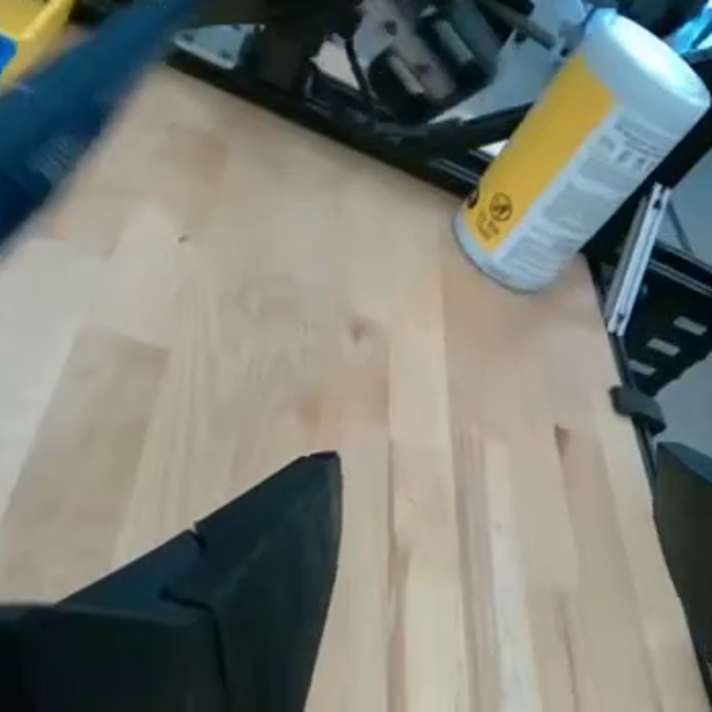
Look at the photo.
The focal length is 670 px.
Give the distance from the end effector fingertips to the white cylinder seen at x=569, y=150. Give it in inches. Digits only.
17.3
